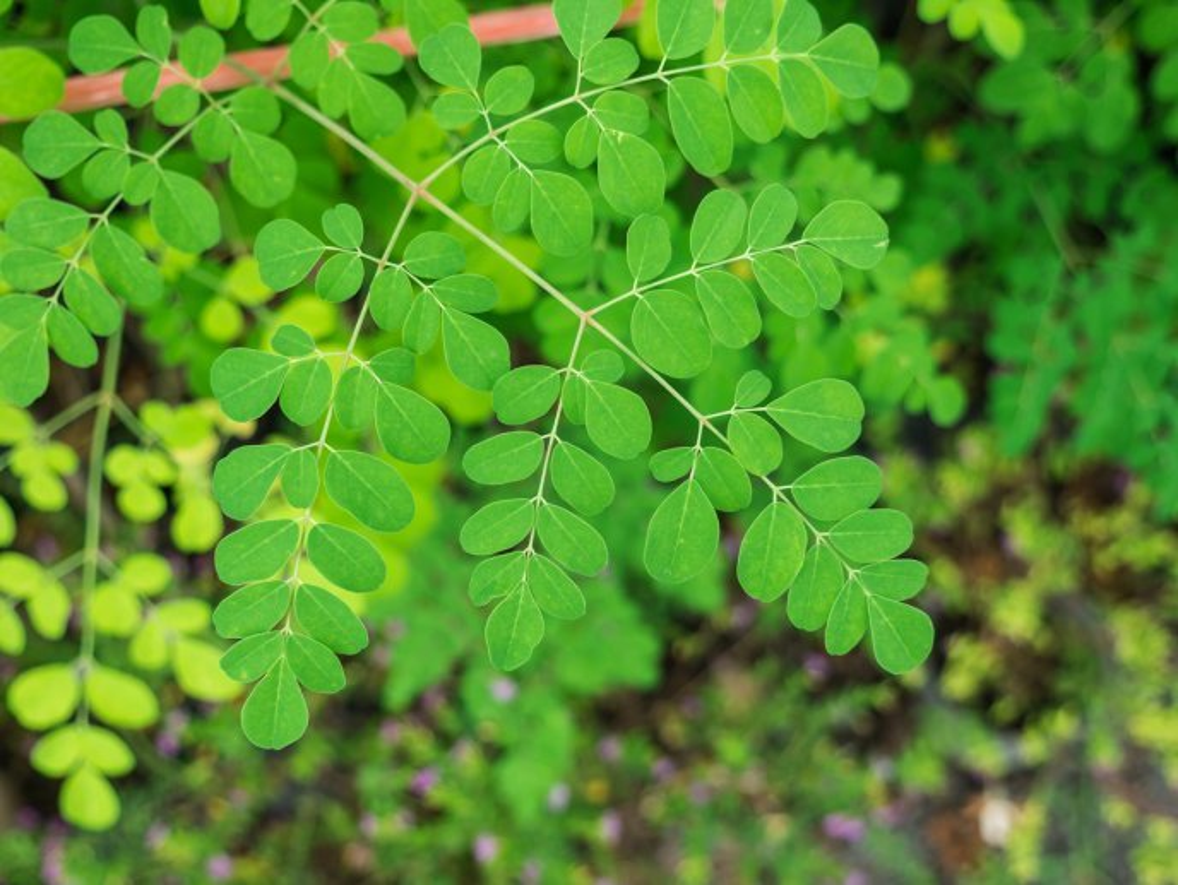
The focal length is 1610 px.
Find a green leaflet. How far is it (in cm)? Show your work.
Position in the image: (682, 534)
Edges: (666, 582), (697, 483)
Apparent size = sqrt((697 - 666)^2 + (582 - 483)^2) = 104 px
True size: about 1.7 cm
Distance = focal length * true size / apparent size = 1610 * 1.7 / 104 = 26.3 cm
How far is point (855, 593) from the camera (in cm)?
26.7
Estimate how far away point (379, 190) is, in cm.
35.1
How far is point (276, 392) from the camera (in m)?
0.264
